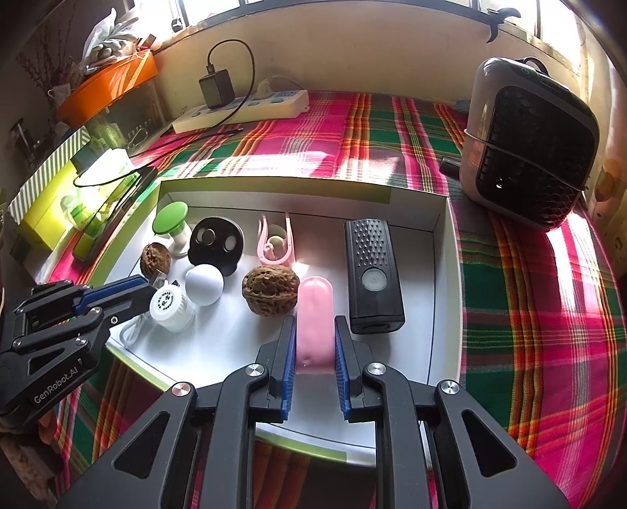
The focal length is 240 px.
[request] Knock the pink clip into the white round cap at 169,305: which way does the white round cap at 169,305 go on camera, right or left?
[reply] left
[request] Were both items moved onto the same ray from the camera without changing their distances, which would be the occluder, the white round cap at 169,305 or the power strip?
[reply] the white round cap
[request] If the wrist camera were aimed at the white round cap at 169,305, which way should it pan to aim at the pink clip, left or right?
[reply] right
[request] A crop window starts centred on the image; to move it farther from the white ball, should it slide left or right?
[reply] right
